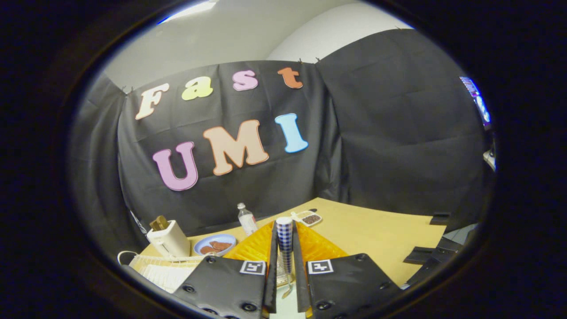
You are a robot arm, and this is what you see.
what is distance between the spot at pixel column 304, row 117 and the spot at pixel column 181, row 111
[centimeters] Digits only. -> 90.0
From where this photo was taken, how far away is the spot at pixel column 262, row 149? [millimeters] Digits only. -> 919
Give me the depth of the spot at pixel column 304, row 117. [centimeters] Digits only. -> 102.5
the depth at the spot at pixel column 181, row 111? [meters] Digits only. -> 0.731
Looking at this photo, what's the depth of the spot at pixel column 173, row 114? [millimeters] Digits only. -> 709
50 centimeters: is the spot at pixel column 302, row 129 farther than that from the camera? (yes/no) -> Yes
